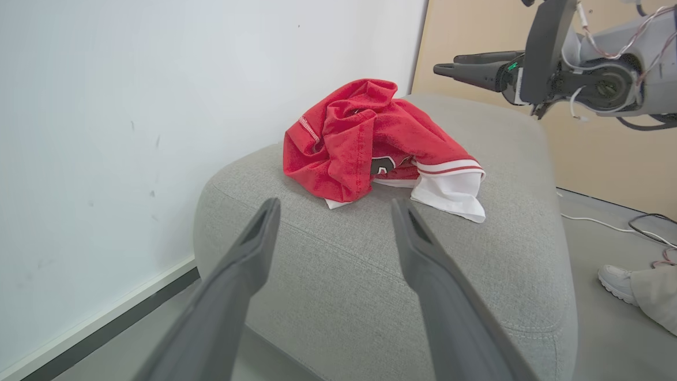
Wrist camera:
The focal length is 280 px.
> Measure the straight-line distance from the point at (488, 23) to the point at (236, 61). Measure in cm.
120.3cm
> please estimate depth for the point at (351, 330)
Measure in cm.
32.9cm
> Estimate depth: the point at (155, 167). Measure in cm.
48.9cm
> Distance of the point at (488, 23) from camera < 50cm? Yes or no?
No
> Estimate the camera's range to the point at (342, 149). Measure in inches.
13.7in
